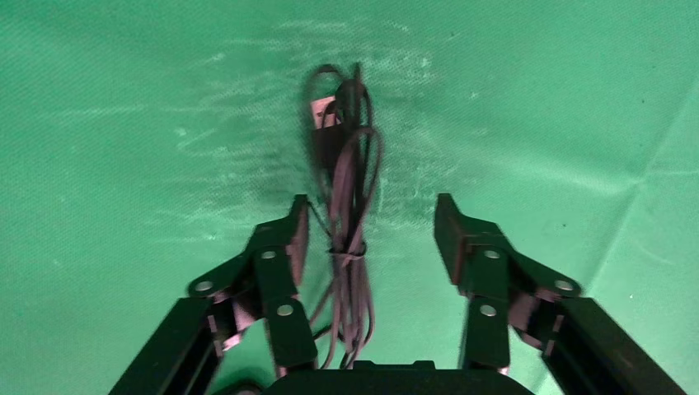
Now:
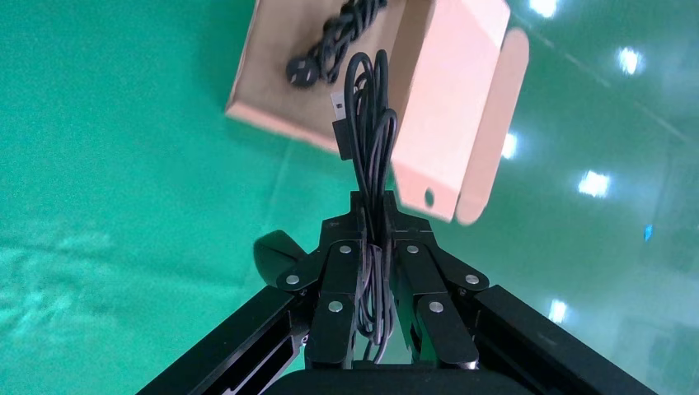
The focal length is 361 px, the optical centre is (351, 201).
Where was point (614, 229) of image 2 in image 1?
out of view
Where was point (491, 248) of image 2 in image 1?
out of view
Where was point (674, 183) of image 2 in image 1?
out of view
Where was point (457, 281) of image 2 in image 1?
on the gripper
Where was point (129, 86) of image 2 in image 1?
out of view
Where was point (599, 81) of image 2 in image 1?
out of view
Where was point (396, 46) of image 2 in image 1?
out of view
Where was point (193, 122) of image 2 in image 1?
out of view
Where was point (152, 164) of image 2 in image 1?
out of view
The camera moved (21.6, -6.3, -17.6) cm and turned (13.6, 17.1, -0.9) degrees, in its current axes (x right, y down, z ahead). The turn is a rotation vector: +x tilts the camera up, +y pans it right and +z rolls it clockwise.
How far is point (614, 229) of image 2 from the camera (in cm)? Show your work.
In image 1: out of view, so can't triangulate
Estimated depth ≈ 69.1 cm
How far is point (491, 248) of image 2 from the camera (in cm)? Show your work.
In image 1: out of view, so can't triangulate
Estimated depth ≈ 55.1 cm
